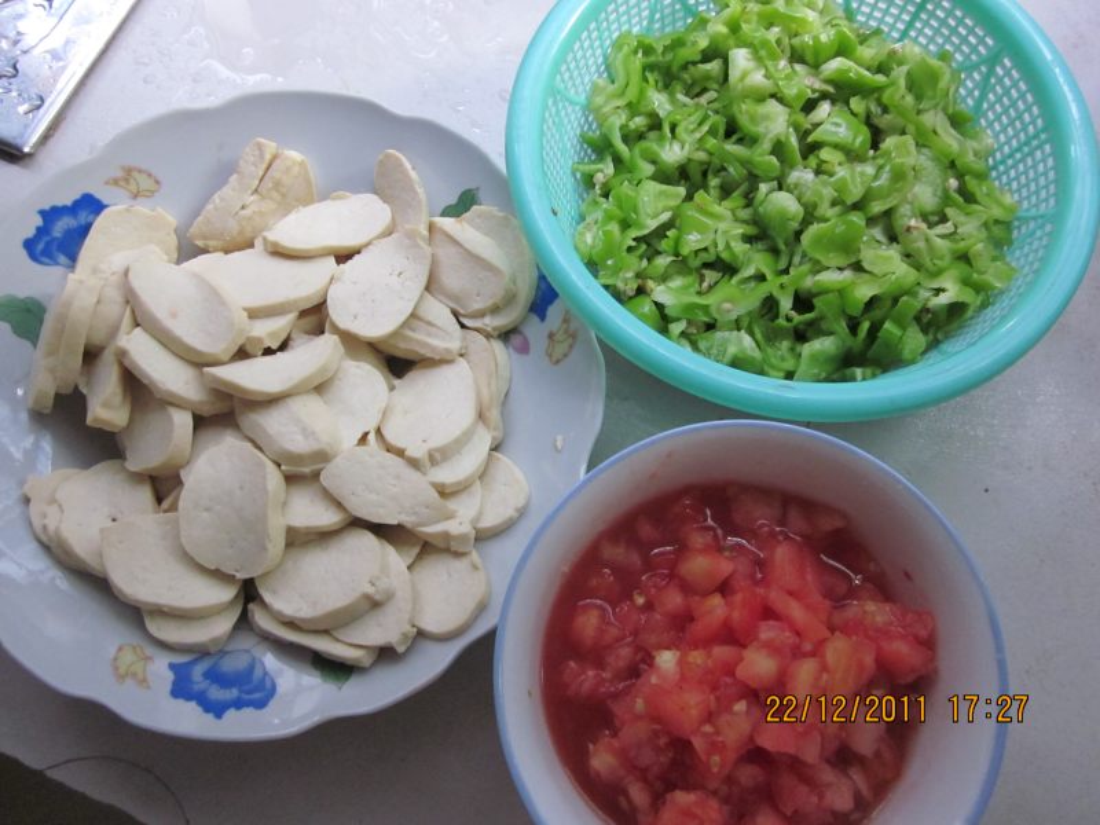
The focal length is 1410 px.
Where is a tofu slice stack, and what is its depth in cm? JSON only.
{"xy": [288, 410], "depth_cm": 51.5}
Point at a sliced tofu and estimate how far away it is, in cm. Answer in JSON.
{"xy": [268, 279], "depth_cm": 53.9}
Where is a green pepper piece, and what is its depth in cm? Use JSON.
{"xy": [836, 239], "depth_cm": 54.3}
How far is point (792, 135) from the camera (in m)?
0.557
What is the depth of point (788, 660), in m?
0.428
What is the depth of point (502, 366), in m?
0.545
